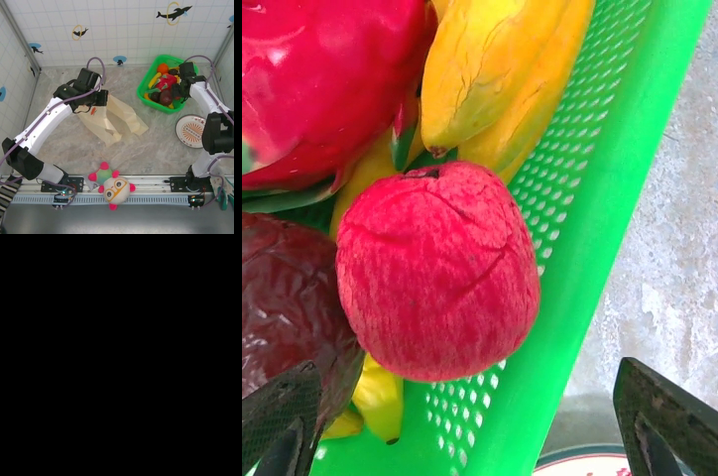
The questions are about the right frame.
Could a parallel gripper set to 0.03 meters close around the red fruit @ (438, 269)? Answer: no
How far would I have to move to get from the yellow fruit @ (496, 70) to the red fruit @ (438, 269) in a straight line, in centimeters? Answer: 6.4
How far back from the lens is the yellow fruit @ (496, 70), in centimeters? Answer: 11.7
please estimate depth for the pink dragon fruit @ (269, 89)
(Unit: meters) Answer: 0.114
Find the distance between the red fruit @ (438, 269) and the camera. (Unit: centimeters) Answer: 10.0
